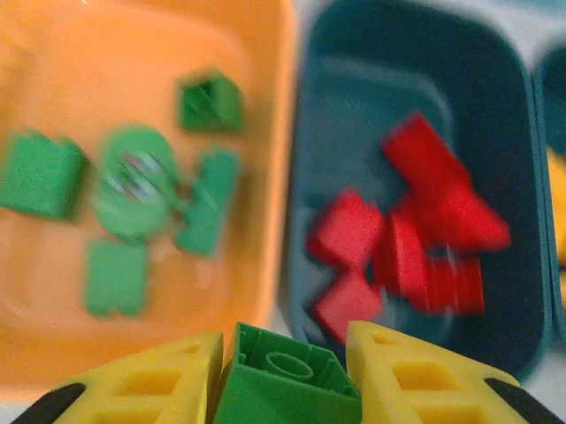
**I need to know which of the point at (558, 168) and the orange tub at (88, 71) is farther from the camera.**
point at (558, 168)

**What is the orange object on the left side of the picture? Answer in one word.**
Bin

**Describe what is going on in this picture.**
A gripper with yellow fingers holds a green block above a pale surface. Below it are an orange bin with green pieces and a dark blue bin with red blocks. Part of another bin with something yellow in it shows at the right edge.

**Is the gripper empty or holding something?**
The gripper is holding something between its fingers.

